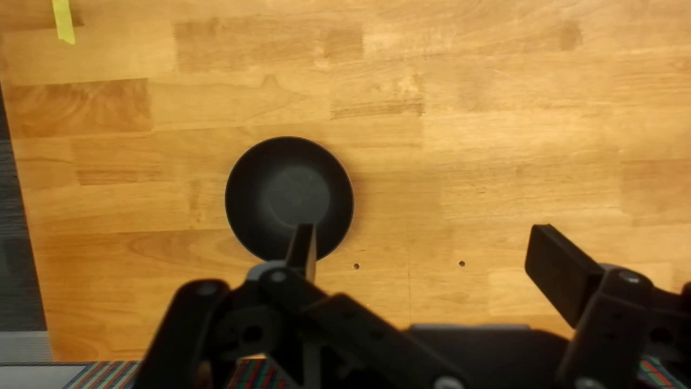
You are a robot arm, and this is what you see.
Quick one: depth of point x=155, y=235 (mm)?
624
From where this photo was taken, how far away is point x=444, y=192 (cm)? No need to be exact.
58
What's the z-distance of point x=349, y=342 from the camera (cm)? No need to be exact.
8
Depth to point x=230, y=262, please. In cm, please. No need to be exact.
62
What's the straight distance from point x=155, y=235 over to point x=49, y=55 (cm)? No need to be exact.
31
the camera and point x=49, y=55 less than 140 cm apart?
yes
